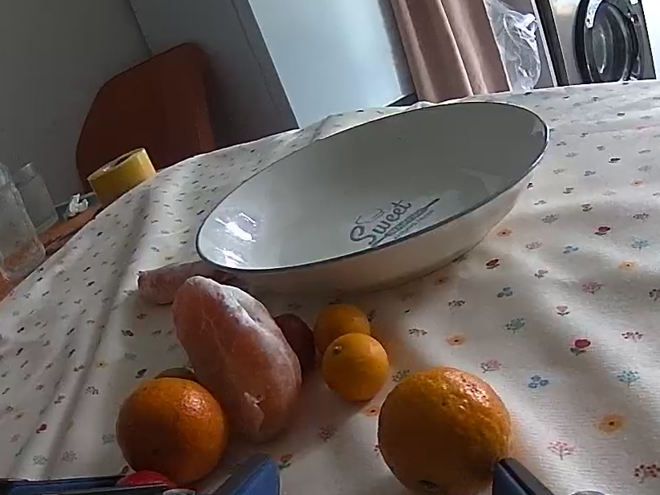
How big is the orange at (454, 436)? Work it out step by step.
True size ≈ 3.8 cm
Endpoints: (380, 411), (507, 454)
Size in pixels = √((507 - 380)² + (454 - 411)²) = 134 px
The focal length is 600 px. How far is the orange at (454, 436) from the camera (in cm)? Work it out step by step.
Depth = focal length · true size / size in pixels = 600 · 3.8 / 134 = 17.0 cm
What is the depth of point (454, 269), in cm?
28.6
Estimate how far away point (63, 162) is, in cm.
130.3
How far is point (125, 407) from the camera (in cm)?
21.0
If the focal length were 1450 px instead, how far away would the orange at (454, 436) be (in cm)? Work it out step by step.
Depth = focal length · true size / size in pixels = 1450 · 3.8 / 134 = 41.1 cm
